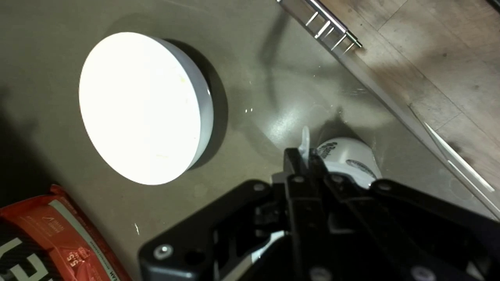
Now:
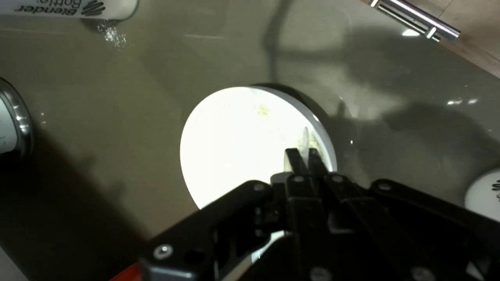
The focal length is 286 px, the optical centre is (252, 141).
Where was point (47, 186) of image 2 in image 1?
out of view
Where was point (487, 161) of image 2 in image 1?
[328, 132]
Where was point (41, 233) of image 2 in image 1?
out of view
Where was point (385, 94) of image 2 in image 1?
[264, 66]
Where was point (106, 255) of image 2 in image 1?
[13, 191]
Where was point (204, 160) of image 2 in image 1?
[102, 99]
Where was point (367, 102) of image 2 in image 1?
[250, 71]
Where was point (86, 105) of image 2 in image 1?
[5, 34]
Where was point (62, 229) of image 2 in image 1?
out of view
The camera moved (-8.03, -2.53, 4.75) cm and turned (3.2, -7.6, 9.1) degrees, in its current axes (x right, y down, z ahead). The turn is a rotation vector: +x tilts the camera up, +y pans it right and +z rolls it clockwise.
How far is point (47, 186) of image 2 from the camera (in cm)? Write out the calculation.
In image 1: out of view, so can't triangulate
Depth ≈ 59.2 cm
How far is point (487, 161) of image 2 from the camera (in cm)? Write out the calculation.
In image 1: (328, 132)
Lens distortion: small
Without the rotation = (328, 132) rotated by (-3.2, 7.6, -9.1) degrees = (369, 132)
Parallax in x = 369 - 487 = -118 px
Pixels from centre = 369 - 252 = 117 px
Depth = (focal length · move right - pixels from centre · move ahead) / parallax = (286 · (-8.03) - 117 · 4.75) / (-118) = (-2296.58 - 555.75) / (-118) = -2852.33 / (-118) = 24.2 cm
